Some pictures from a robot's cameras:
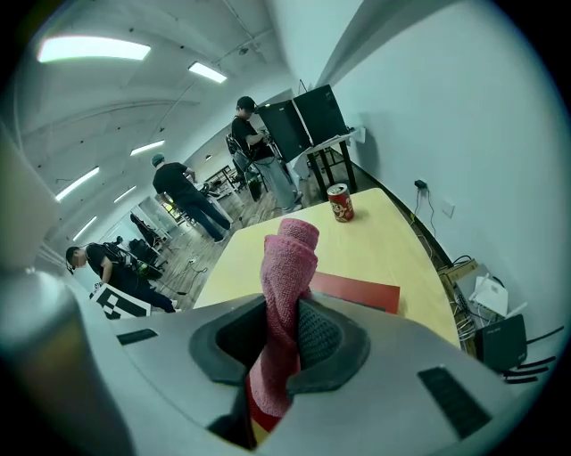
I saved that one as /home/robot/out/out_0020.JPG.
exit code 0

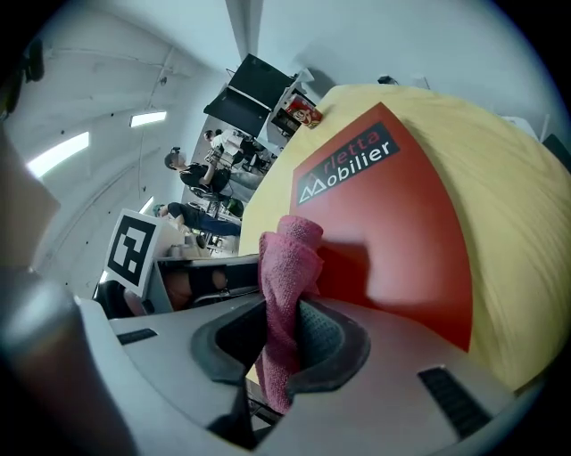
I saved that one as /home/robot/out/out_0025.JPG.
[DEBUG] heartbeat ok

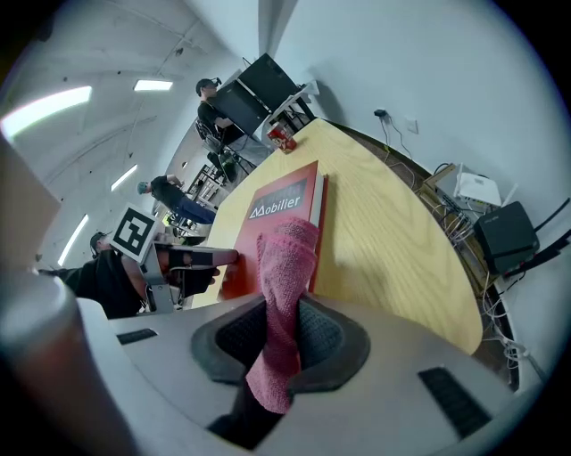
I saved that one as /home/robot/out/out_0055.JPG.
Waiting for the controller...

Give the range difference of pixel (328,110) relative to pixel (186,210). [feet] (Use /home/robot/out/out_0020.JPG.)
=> -3.3
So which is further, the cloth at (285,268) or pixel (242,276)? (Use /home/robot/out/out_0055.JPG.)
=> pixel (242,276)
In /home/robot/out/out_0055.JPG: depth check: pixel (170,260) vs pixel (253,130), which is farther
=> pixel (253,130)
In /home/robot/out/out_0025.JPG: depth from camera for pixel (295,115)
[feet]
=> 0.9
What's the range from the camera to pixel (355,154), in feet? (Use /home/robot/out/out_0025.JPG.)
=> 0.4
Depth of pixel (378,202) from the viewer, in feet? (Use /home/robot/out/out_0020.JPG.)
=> 1.1
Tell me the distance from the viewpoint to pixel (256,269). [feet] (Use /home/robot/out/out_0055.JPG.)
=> 0.6
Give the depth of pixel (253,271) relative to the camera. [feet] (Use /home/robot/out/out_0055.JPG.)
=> 0.6
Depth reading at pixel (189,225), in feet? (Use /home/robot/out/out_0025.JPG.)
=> 6.5
